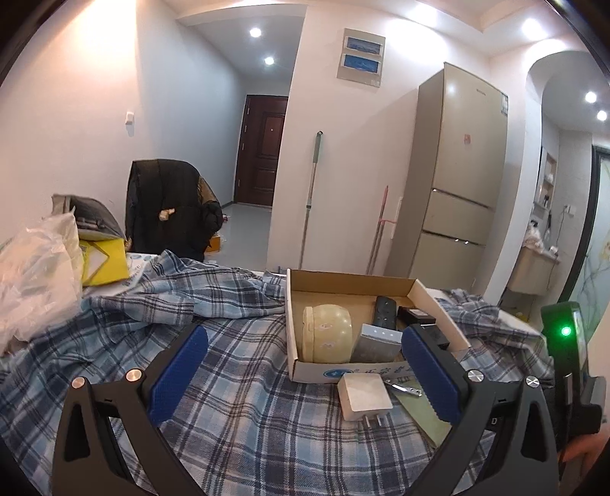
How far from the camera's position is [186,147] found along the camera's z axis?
2.25 m

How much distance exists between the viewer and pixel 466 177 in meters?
1.06

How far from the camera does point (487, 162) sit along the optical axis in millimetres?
1003

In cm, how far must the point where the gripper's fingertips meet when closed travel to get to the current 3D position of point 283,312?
21.8

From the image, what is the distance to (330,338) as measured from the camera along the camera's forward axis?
21.2 centimetres

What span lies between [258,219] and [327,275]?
3.25m

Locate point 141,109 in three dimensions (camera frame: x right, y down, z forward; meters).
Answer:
(-1.375, -1.248, 1.312)

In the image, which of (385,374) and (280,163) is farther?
(280,163)

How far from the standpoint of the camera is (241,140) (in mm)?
3894

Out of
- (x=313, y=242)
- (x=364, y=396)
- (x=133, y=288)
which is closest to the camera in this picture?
(x=364, y=396)

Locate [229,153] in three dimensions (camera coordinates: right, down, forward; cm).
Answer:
(-129.6, -179.9, 361.8)

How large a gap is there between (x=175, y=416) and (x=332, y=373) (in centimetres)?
16.2

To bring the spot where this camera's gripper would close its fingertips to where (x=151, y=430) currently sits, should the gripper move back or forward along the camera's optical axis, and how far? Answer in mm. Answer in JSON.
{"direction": "back", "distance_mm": 92}

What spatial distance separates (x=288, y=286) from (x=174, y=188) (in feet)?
4.05

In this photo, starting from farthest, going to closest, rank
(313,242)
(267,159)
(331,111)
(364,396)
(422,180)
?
(267,159) > (313,242) > (331,111) > (422,180) > (364,396)

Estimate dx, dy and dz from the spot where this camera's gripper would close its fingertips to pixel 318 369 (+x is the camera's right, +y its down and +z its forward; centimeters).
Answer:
(1.4, 7.5, 8.1)

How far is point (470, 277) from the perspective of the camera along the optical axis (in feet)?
4.29

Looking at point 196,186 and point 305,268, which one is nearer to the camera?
point 196,186

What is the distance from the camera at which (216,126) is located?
285.7cm

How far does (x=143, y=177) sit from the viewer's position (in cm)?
108.0

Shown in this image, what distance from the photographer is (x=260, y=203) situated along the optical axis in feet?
14.10

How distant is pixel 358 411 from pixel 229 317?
205 millimetres

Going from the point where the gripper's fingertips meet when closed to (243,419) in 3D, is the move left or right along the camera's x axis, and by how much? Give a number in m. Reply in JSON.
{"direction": "left", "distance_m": 0.053}

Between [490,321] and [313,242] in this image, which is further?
[313,242]

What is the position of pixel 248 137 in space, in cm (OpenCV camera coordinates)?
(-104.2, -223.0, 386.9)

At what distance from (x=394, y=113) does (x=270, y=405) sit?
1.83 metres

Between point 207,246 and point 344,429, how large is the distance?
4.908ft
